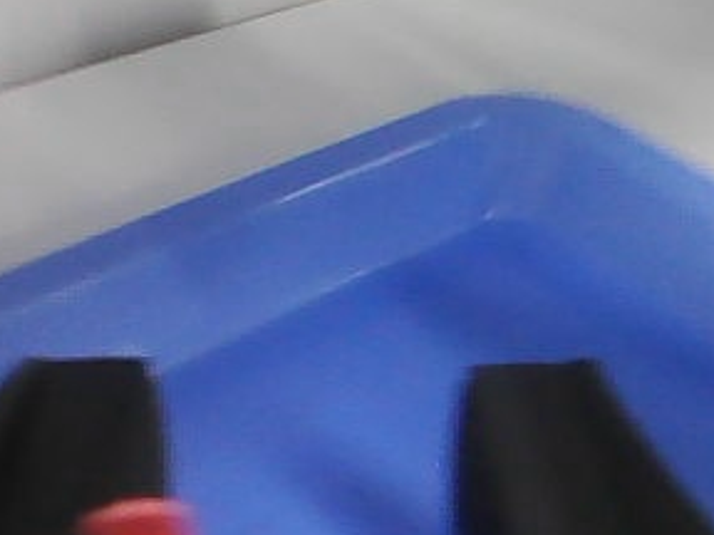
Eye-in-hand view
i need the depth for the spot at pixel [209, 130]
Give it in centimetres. The depth is 40.8 centimetres.
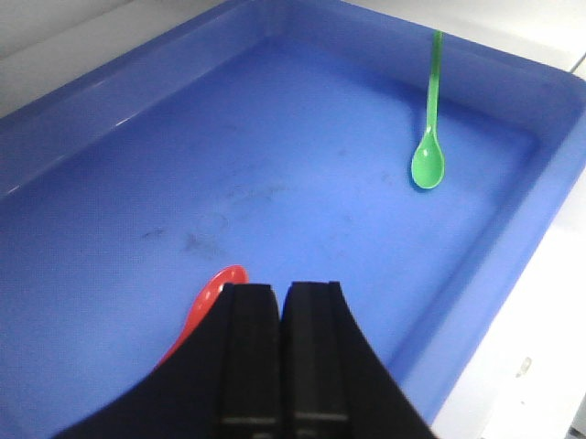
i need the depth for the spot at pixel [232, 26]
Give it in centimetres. The depth is 34.8 centimetres.
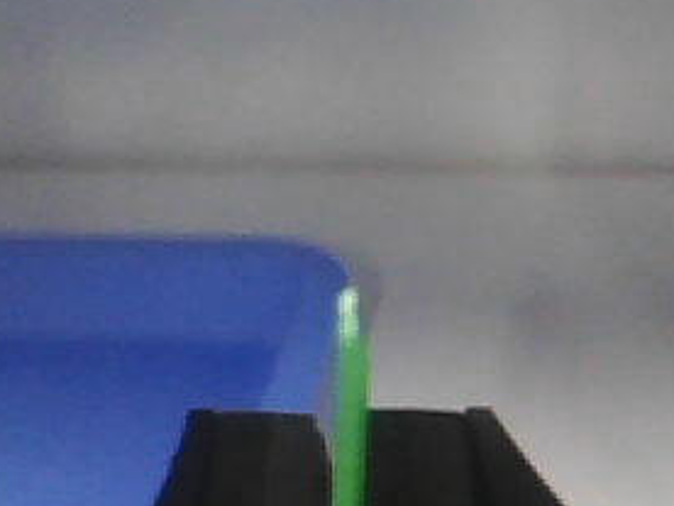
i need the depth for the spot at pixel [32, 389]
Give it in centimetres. The depth is 41.7 centimetres.
